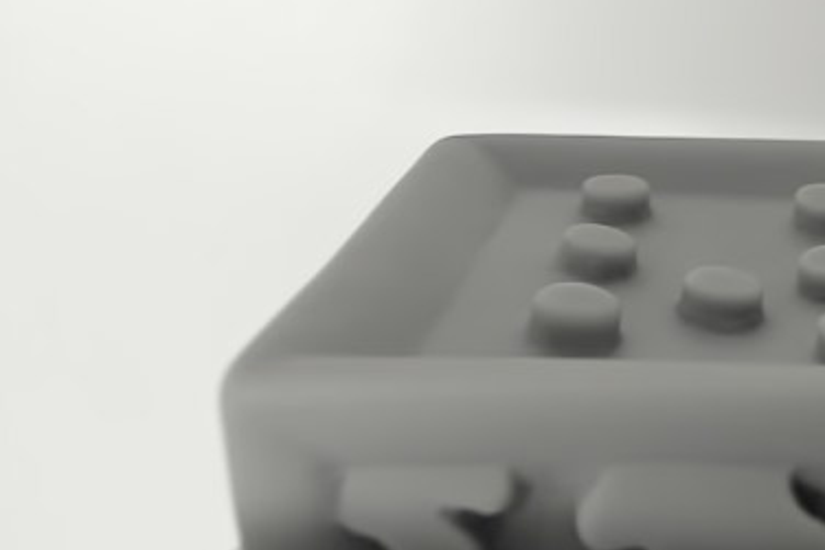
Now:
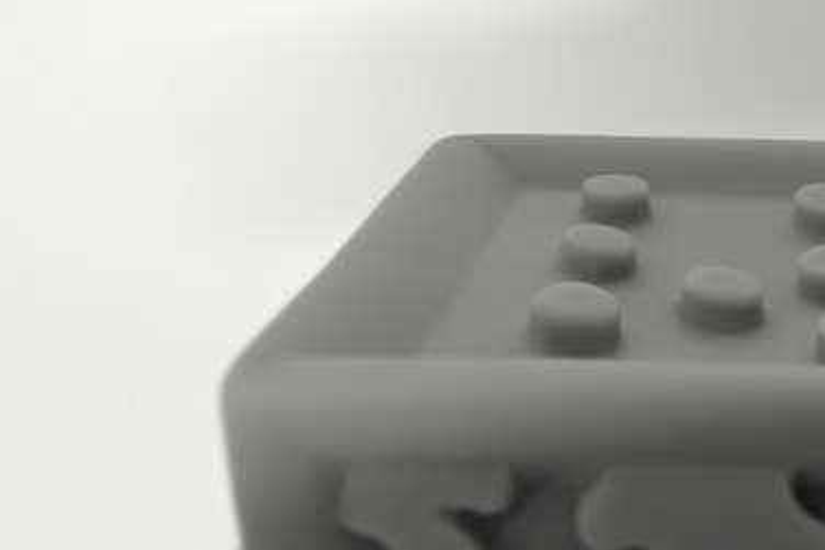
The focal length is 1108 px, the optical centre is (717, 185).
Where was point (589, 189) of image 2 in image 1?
moved
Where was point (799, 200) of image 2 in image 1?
moved
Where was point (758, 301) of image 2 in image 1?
moved
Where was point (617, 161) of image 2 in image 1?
moved
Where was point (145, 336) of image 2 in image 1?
out of view
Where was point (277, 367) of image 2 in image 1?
on the gripper
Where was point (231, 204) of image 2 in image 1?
out of view
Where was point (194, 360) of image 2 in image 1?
out of view
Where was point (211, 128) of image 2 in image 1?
out of view
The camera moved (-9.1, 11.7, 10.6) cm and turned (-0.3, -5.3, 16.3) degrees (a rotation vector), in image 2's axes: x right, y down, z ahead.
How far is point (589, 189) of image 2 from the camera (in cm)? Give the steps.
In image 1: it moved, so can't triangulate
Depth by eye ≈ 9.6 cm
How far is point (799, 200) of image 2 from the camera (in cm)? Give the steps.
In image 1: it moved, so can't triangulate
Depth by eye ≈ 9.6 cm
